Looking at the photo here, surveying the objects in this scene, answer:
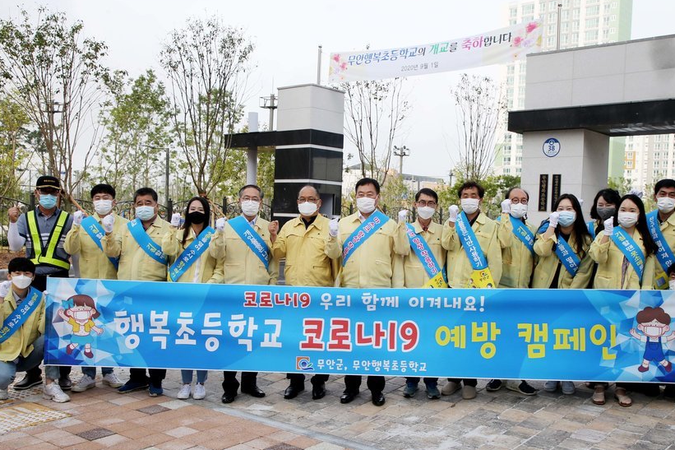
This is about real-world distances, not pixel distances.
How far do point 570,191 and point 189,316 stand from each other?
12060mm

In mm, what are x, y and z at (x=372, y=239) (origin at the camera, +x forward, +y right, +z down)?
(5423, 287, 123)

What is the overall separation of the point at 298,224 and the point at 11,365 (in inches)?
102

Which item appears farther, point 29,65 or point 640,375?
point 29,65

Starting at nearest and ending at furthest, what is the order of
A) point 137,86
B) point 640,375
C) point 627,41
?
1. point 640,375
2. point 627,41
3. point 137,86

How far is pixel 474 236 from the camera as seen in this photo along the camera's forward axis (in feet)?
17.9

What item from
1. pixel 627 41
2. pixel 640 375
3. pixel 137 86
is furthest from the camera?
pixel 137 86

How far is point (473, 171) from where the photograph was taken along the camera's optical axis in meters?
23.3

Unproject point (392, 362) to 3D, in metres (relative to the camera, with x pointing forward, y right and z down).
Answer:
(5.27, 0.45, 1.11)

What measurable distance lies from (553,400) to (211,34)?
46.0 feet

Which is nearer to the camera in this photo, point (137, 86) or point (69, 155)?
point (69, 155)

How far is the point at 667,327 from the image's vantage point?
16.9 feet

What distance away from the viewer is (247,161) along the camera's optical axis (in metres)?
21.5

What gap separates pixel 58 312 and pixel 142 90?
18.6 m

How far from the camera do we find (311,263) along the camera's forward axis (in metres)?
5.51

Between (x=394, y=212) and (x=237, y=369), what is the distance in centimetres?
1985

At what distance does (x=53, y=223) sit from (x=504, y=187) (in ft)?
118

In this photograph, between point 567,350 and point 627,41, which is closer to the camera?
point 567,350

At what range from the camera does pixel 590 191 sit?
50.9ft

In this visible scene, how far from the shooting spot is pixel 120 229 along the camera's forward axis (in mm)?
5690

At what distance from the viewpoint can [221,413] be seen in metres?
5.09

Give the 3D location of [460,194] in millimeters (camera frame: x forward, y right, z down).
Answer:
(5587, 1056, -260)

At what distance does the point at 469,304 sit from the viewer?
17.3 ft
